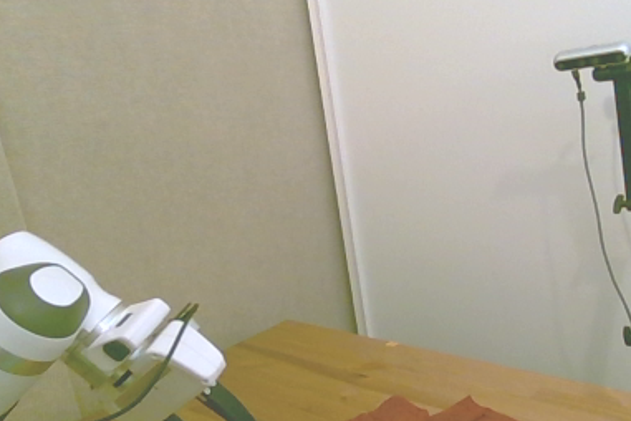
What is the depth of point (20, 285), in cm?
58.0
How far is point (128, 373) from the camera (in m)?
0.698
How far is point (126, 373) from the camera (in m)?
0.697
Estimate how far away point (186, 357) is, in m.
0.663
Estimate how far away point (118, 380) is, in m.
0.704
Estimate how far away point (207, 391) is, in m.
0.698
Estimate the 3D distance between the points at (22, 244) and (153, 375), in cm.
18.9
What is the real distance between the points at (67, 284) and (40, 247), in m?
0.088
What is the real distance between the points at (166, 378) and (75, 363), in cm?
9.4
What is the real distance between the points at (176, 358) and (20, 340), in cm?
14.1
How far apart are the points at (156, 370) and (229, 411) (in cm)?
9.0
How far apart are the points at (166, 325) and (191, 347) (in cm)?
3.6
